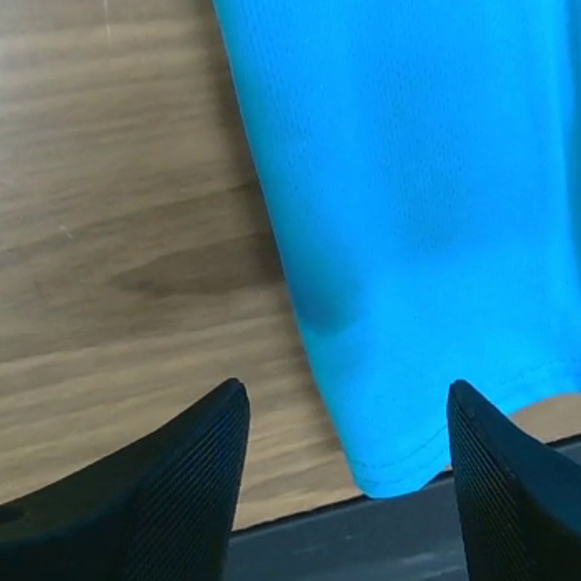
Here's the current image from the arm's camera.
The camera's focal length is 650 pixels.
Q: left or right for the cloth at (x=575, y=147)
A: right
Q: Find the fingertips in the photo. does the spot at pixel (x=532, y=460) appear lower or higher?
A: The spot at pixel (x=532, y=460) is lower in the photo.
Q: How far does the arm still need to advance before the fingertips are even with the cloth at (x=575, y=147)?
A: The cloth at (x=575, y=147) is 5.9 cm ahead.
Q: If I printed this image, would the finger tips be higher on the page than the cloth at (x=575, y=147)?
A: No.
